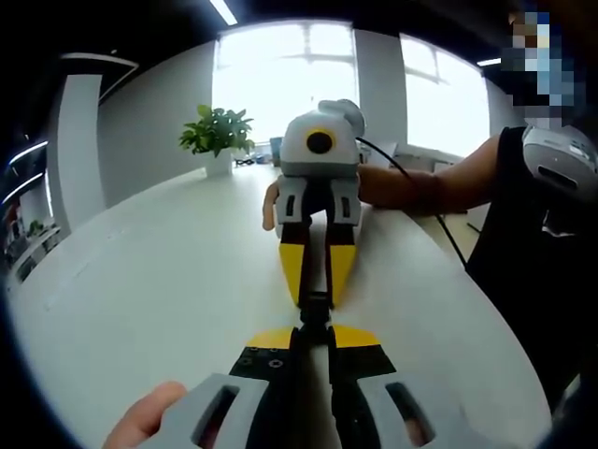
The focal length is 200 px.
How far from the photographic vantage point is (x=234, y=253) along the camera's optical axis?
214 millimetres

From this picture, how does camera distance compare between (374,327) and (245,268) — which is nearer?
(374,327)

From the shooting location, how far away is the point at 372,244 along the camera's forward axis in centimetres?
22.4

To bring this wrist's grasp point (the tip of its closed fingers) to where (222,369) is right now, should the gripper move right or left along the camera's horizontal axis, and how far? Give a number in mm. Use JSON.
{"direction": "left", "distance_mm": 47}

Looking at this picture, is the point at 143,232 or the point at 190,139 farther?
the point at 190,139

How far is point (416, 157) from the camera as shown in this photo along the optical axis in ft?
6.716

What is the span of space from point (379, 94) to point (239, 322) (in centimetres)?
255.7

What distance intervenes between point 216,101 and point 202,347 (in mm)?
2657

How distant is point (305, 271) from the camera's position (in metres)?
0.159

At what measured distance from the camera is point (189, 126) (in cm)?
65.1

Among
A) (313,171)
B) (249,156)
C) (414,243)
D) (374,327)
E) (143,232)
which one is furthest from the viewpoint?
(249,156)

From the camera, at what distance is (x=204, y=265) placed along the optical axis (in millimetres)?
194

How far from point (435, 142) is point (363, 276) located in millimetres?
2760

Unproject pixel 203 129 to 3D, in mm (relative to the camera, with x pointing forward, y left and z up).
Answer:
(719, 478, 478)

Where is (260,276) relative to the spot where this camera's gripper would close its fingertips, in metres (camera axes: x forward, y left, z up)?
(0.053, 0.042, 0.012)

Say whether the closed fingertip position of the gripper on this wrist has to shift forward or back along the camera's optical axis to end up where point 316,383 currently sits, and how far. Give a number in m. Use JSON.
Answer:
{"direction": "back", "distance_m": 0.038}

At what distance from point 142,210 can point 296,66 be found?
2.347m

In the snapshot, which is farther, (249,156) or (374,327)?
(249,156)

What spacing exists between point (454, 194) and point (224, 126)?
35.05 inches

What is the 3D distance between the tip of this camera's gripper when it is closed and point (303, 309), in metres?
0.010

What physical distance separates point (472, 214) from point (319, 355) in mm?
2961

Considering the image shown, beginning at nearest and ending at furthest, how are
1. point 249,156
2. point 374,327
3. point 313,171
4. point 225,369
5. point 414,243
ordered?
point 225,369 → point 374,327 → point 313,171 → point 414,243 → point 249,156

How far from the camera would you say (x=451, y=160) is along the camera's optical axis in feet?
6.686

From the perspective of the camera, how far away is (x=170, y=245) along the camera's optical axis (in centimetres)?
23.7

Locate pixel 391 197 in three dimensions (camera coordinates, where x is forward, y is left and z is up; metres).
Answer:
(0.305, -0.138, 0.061)

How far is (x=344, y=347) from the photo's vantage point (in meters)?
0.080

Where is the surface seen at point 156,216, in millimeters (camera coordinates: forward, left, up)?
(369, 360, 42)
